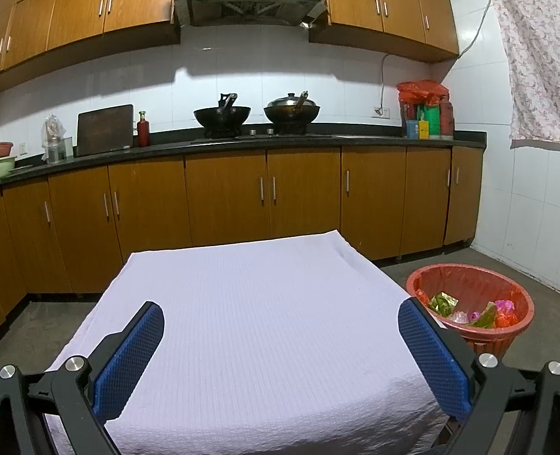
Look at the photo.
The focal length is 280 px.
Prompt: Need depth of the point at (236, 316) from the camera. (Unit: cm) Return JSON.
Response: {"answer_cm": 43.8}

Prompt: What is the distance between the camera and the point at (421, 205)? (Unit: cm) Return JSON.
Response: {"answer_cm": 155.5}

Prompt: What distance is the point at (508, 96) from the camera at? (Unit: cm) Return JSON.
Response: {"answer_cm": 123.7}

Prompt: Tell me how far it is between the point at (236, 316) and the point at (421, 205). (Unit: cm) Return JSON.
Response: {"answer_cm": 147.9}

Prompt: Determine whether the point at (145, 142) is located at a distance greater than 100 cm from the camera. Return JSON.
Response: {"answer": true}

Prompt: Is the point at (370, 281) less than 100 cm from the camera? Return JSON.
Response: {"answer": true}

